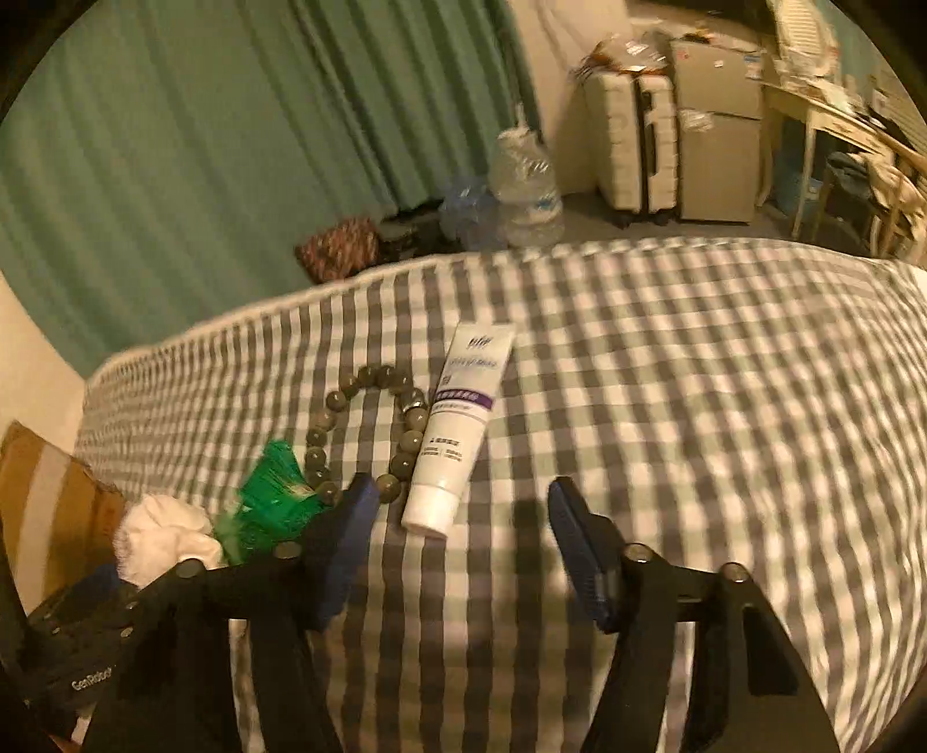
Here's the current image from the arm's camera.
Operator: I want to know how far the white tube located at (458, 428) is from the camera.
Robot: Approximately 13.8 cm.
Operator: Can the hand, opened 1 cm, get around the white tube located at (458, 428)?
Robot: No.
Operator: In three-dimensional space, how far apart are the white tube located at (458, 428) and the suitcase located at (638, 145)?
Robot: Approximately 132.8 cm.
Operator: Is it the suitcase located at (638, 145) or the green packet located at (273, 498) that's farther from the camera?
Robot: The suitcase.
